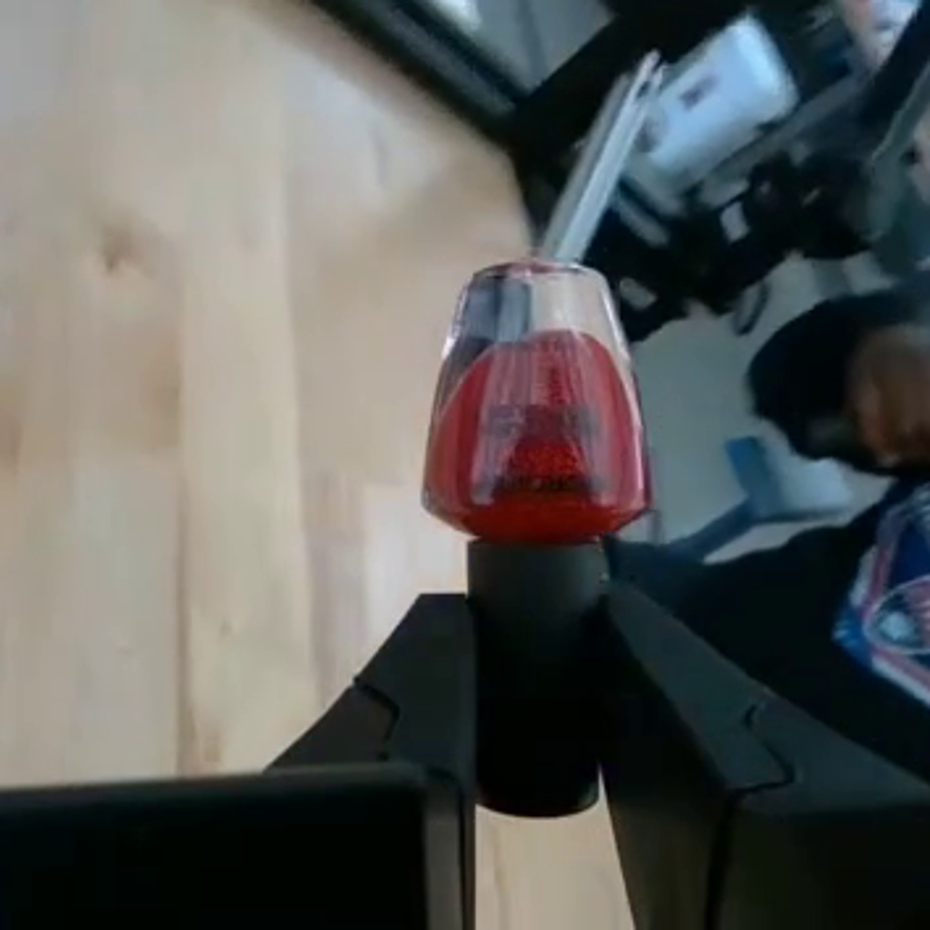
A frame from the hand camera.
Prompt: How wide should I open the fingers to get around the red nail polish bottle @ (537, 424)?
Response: 2.3 centimeters.

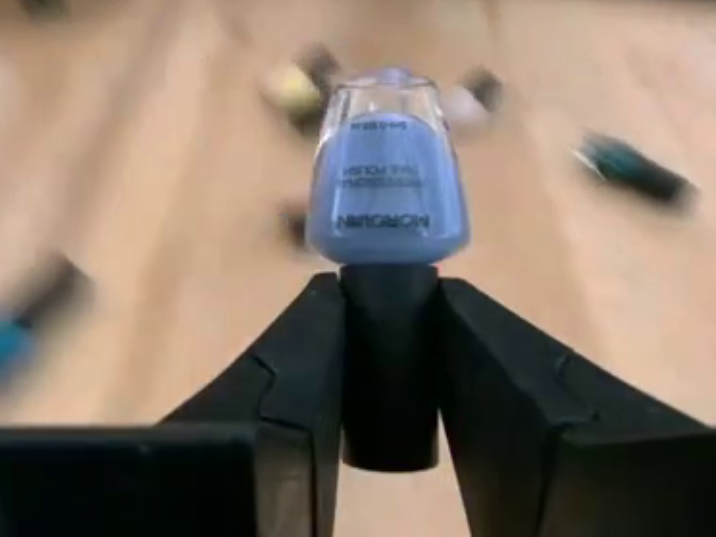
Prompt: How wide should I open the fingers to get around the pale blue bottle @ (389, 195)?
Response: 2.3 centimeters.

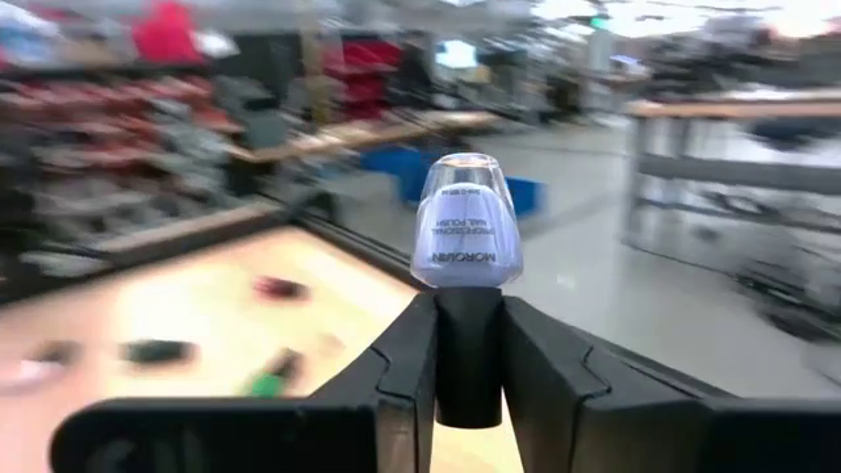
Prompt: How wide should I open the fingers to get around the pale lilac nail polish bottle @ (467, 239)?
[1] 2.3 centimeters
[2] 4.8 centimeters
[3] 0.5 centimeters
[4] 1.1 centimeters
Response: 1

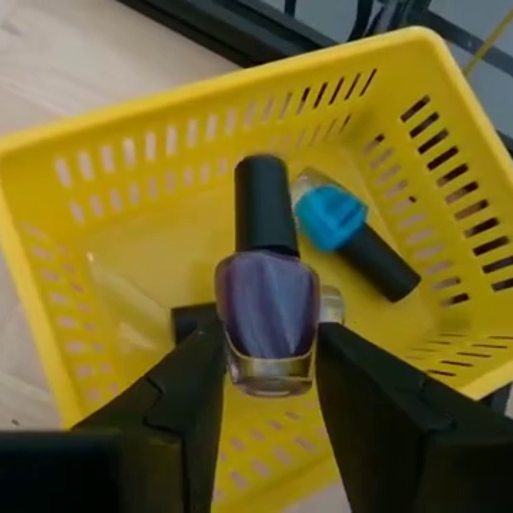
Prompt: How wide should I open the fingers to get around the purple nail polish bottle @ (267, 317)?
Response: 2.2 centimeters.

